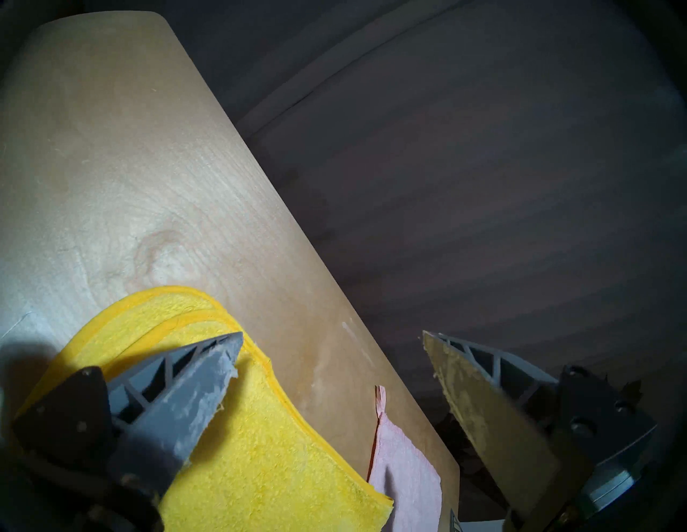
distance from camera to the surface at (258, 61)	27.8 in.
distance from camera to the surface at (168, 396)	2.5 in.
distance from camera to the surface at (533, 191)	28.4 in.
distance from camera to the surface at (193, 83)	10.3 in.
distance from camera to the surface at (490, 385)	2.7 in.
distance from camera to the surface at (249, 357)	8.4 in.
